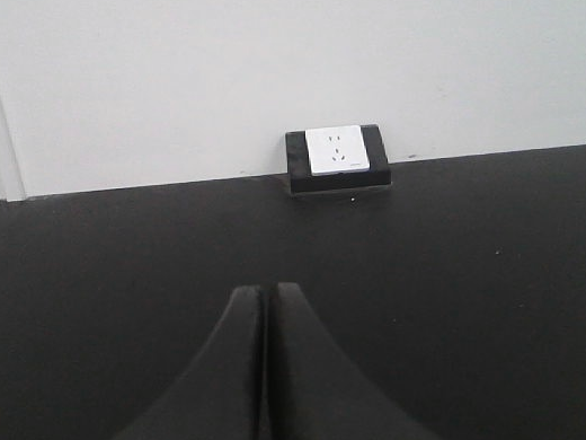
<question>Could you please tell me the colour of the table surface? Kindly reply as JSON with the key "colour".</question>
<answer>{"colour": "black"}</answer>
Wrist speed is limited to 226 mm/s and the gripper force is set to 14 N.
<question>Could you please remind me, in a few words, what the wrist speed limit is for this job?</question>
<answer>226 mm/s</answer>
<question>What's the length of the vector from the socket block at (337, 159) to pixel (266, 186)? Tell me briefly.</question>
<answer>The estimated distance from pixel (266, 186) to the socket block at (337, 159) is 116 millimeters.</answer>
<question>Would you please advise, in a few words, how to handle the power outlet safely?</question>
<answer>Keep metal and liquids away from its holes.</answer>
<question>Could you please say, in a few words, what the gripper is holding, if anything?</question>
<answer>It is holding nothing.</answer>
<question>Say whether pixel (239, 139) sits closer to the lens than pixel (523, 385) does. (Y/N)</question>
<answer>N</answer>
